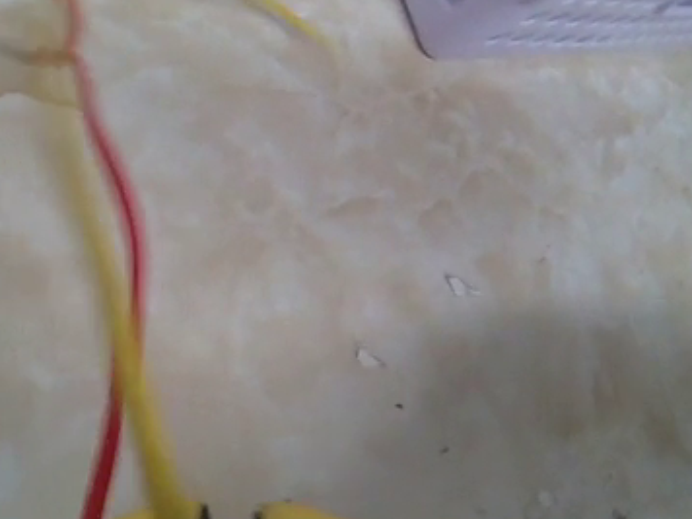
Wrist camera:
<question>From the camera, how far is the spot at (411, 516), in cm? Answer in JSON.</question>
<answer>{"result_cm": 21.5}</answer>
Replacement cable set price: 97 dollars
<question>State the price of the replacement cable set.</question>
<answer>The replacement cable set costs 97 dollars.</answer>
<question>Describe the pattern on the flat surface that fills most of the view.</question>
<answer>It has a mottled, marble-like pattern of cream and beige patches.</answer>
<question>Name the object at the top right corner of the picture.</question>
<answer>A pale purple plastic basket or tray</answer>
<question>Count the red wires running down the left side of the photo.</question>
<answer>One</answer>
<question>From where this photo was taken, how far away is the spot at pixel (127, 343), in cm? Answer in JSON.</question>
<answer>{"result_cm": 17.2}</answer>
